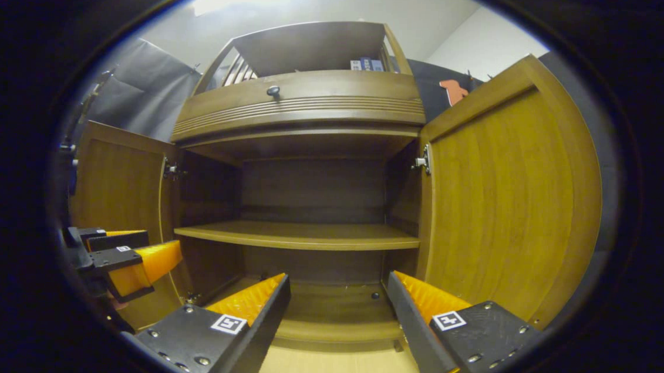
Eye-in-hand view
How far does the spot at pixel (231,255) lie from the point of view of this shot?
Depth: 56.1 centimetres.
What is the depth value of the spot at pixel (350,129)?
31.6 centimetres.
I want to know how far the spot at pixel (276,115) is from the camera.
I'd estimate 30.9 centimetres.
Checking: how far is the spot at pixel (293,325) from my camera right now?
Approximately 38.1 centimetres.
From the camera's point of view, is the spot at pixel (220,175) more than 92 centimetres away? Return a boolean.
False
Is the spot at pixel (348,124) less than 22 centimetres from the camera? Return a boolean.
False
